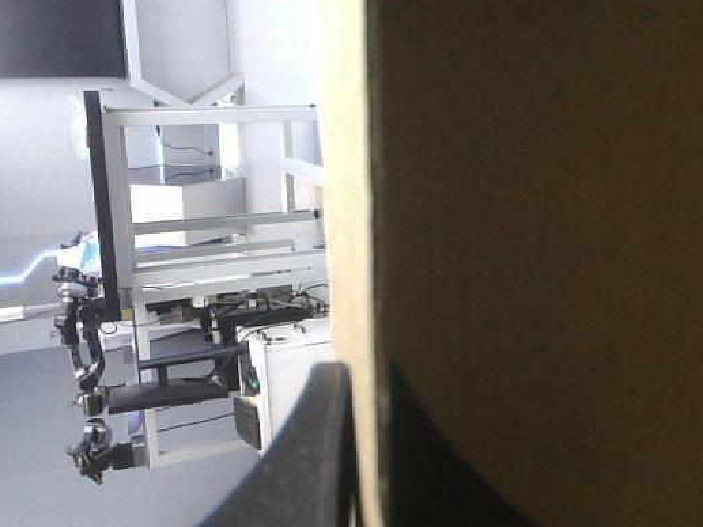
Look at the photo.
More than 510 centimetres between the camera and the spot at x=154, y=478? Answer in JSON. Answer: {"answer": false}
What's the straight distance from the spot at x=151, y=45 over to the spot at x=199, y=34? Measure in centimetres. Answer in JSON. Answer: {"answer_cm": 40.0}
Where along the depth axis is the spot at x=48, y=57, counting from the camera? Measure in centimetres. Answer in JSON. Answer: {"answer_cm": 528.1}
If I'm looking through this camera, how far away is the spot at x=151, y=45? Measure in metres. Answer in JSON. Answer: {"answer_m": 5.493}
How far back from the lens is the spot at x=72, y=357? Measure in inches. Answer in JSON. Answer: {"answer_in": 111.2}
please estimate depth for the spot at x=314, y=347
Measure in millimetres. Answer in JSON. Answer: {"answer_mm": 2476}
